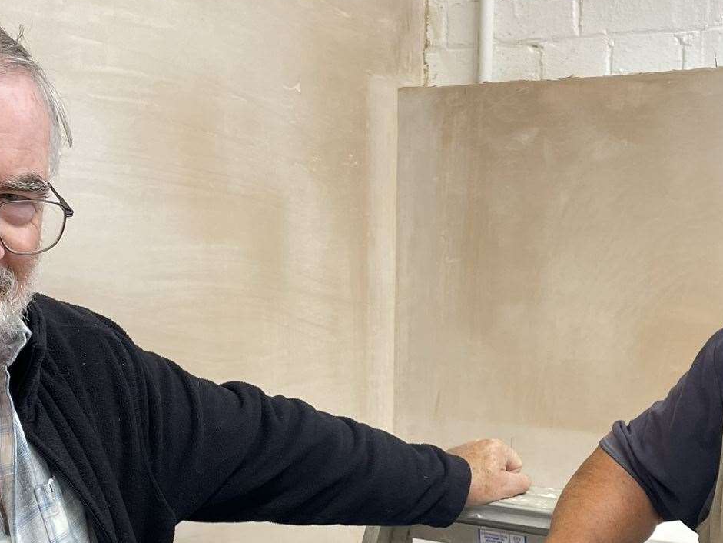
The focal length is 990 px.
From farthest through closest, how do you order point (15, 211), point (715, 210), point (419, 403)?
1. point (419, 403)
2. point (715, 210)
3. point (15, 211)

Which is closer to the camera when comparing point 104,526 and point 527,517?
point 104,526

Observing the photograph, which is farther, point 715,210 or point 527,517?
point 715,210

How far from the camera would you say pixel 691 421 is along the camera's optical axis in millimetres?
1311

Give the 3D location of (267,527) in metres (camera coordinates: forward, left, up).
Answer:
(1.77, 0.17, -0.46)

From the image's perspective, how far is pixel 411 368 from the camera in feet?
6.95

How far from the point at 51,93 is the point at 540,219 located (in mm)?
1094

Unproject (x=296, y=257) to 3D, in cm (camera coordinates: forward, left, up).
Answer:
(182, 12, 2)

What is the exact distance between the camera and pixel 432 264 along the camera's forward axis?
81.7 inches

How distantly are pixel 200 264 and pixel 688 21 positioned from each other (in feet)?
3.27

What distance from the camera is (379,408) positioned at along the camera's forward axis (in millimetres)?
2102

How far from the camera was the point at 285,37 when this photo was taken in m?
1.77

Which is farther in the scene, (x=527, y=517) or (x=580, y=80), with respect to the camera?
(x=580, y=80)

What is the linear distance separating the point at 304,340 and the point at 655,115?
769mm

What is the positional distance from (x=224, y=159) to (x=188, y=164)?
9cm

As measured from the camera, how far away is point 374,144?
204 centimetres

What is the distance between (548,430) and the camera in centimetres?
195

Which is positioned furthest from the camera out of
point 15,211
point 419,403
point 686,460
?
point 419,403

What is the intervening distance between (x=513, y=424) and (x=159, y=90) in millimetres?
968

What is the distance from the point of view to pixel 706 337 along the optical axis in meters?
1.76

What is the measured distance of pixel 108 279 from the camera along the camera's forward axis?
1.43 meters

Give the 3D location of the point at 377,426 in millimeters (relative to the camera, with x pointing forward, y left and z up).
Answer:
(2106, -35, -333)

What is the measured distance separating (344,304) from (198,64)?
23.4 inches
